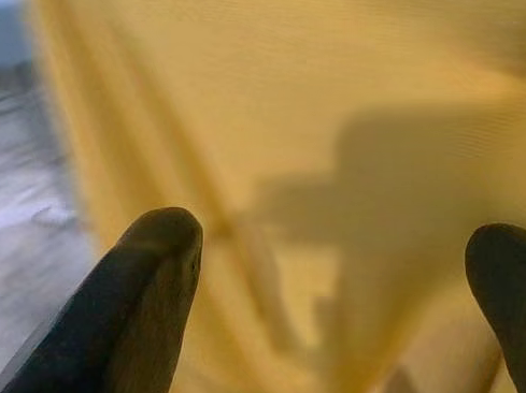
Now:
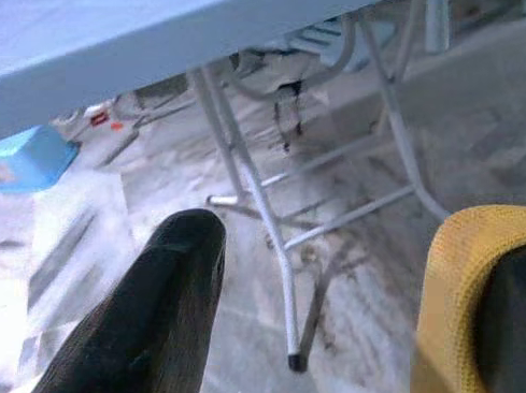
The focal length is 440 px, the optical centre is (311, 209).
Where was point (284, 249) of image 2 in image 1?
hidden
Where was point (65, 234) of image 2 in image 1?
out of view
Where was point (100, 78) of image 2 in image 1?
out of view
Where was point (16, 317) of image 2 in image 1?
out of view
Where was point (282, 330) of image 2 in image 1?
hidden
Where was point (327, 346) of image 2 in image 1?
hidden
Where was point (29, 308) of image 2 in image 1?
out of view
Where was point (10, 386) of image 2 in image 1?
out of view
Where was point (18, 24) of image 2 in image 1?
out of view
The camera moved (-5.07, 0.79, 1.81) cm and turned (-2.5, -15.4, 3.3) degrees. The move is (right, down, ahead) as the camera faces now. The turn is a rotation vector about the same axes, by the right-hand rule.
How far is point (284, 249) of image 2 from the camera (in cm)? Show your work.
In image 1: hidden, so can't triangulate
Depth by eye ≈ 90.7 cm
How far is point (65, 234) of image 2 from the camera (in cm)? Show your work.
In image 1: out of view, so can't triangulate
Depth by eye ≈ 131.0 cm
